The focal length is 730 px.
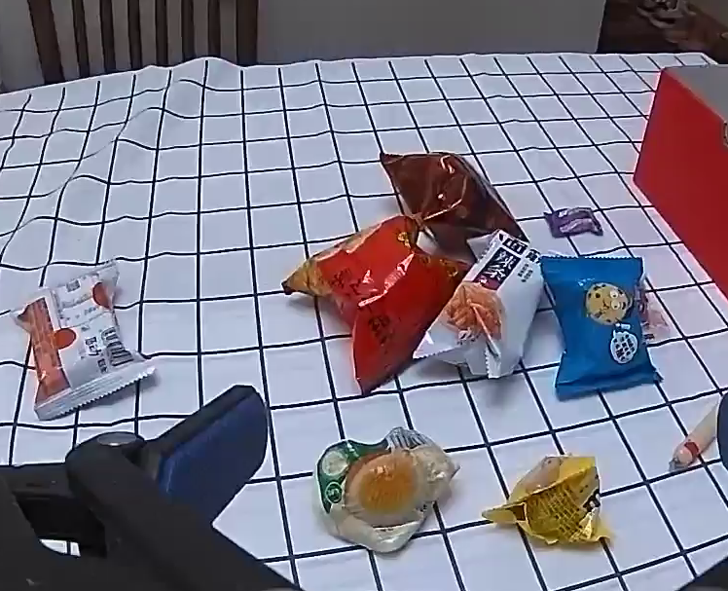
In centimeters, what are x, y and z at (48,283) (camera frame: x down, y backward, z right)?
(-0.3, -45.6, -21.2)

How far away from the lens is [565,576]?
1.046 feet

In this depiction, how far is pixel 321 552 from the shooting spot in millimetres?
332

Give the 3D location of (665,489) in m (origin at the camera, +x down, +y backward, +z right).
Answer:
(0.105, -0.352, 0.154)

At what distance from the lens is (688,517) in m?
0.337

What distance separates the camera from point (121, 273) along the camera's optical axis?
1.543 ft

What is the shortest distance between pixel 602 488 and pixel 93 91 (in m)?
0.557

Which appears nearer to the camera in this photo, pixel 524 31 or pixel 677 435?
pixel 677 435

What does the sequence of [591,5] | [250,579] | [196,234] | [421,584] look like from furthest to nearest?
[591,5] → [196,234] → [421,584] → [250,579]

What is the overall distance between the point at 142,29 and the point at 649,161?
0.980 m

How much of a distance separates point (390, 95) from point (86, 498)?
1.961 feet

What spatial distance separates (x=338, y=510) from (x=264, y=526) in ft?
0.134

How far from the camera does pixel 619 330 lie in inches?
15.31

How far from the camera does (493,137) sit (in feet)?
1.963

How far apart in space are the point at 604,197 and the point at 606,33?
2311 millimetres

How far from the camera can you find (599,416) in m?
0.388

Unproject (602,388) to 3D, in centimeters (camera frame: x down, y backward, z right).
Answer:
(5.6, -40.2, 13.5)

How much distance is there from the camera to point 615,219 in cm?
51.9

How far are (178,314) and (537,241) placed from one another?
24.7cm

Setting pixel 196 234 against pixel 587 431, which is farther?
pixel 196 234

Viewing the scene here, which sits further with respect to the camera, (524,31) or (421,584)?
(524,31)

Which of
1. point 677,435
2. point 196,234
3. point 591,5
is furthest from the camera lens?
point 591,5

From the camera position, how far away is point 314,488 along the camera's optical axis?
35.8 centimetres
